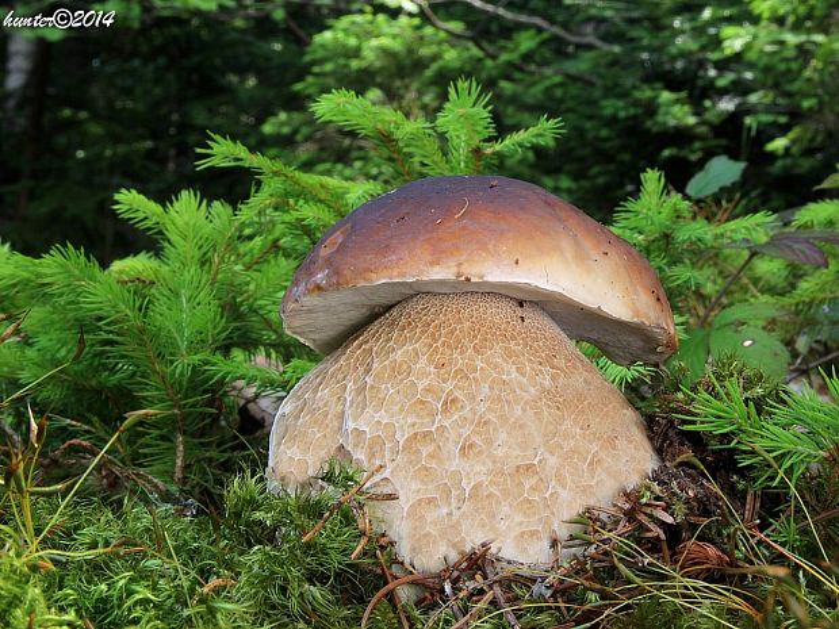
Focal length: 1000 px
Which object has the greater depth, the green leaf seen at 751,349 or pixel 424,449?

the green leaf seen at 751,349

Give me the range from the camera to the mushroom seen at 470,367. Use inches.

~14.0 in

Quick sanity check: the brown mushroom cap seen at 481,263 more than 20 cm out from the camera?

yes

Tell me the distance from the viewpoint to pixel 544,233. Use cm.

~33.2 cm

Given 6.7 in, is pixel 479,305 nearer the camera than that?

no

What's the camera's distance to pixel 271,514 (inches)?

~13.1 in

